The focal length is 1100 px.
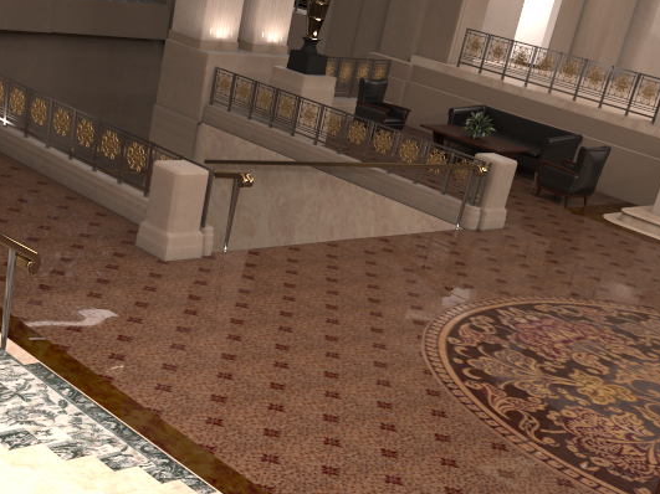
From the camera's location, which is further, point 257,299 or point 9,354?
point 257,299

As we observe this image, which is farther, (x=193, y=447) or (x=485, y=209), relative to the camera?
(x=485, y=209)

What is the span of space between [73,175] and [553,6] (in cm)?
1350

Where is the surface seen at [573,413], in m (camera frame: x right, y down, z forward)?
(1.86, 1.28, 8.51)

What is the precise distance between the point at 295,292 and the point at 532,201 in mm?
6661

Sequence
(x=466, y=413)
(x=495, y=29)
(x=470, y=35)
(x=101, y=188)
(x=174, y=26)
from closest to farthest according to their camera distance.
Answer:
(x=466, y=413) < (x=101, y=188) < (x=174, y=26) < (x=470, y=35) < (x=495, y=29)

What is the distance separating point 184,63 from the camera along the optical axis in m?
16.7

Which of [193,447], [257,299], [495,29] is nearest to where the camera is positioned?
[193,447]

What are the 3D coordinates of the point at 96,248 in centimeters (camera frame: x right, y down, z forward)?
(-211, 0, 993)

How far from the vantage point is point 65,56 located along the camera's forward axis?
2316 centimetres

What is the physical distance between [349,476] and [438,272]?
4986 millimetres

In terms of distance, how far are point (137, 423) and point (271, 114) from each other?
941 cm

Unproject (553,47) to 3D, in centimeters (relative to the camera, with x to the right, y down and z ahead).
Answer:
(430, -378, 2305)

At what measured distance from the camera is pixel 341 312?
9655mm

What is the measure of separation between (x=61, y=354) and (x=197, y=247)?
2867mm

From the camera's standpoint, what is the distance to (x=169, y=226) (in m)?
9.98

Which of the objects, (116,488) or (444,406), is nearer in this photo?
(116,488)

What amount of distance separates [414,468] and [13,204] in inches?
218

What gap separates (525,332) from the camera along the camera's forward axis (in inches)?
402

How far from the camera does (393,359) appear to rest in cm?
881

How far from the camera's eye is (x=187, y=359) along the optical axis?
7.93 meters

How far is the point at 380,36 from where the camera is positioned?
20538 mm

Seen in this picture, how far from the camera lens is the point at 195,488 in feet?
19.1
